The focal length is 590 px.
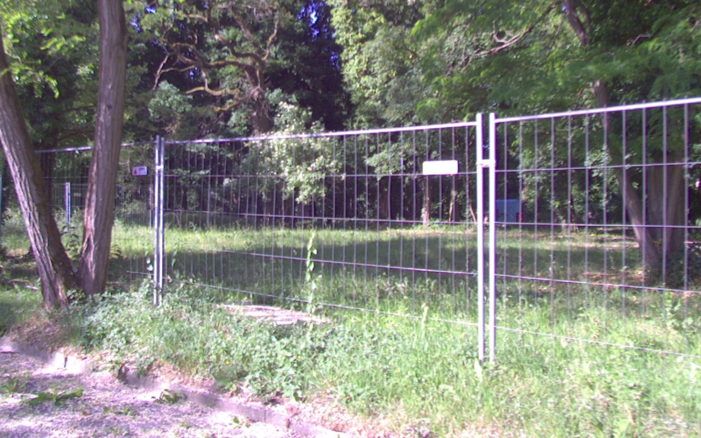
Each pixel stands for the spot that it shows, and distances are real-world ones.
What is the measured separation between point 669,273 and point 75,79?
1030 cm

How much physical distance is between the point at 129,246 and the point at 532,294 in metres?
11.7

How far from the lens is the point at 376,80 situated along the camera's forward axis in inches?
1025

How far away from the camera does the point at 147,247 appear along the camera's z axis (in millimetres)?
6063

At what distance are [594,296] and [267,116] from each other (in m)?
22.5

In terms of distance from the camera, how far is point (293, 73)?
3100 centimetres

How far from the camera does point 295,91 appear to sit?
32.4 m

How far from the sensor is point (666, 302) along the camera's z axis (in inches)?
285

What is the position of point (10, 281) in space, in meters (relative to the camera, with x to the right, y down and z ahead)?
(-4.66, 0.83, 7.69)

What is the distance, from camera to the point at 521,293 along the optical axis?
8.39m

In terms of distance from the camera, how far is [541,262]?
1167 cm

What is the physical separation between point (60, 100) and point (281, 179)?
14188 millimetres

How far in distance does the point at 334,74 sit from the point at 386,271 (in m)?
24.8

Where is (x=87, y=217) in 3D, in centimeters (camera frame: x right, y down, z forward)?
(-281, -1, 605)

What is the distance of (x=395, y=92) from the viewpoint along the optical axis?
76.0ft

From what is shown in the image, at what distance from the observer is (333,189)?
29595 mm

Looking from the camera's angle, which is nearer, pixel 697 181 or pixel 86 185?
pixel 86 185

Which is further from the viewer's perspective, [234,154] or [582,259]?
[234,154]

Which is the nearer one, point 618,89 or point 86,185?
point 86,185

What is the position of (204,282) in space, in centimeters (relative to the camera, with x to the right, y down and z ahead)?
(-220, 92, 870)

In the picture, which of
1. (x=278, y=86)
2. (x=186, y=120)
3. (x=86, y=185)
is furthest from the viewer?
(x=278, y=86)

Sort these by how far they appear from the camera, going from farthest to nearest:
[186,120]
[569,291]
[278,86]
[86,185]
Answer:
[278,86]
[186,120]
[569,291]
[86,185]

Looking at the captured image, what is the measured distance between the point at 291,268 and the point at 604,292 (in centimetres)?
477
